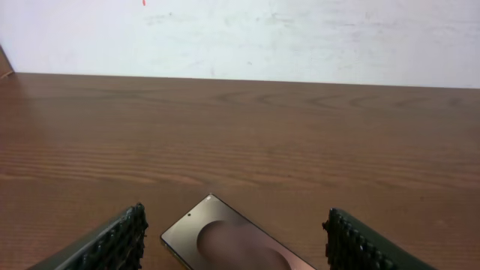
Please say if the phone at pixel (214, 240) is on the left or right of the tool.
left
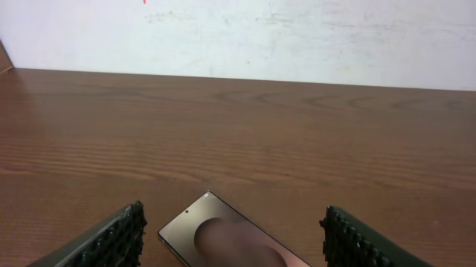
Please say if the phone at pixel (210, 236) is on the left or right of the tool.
left
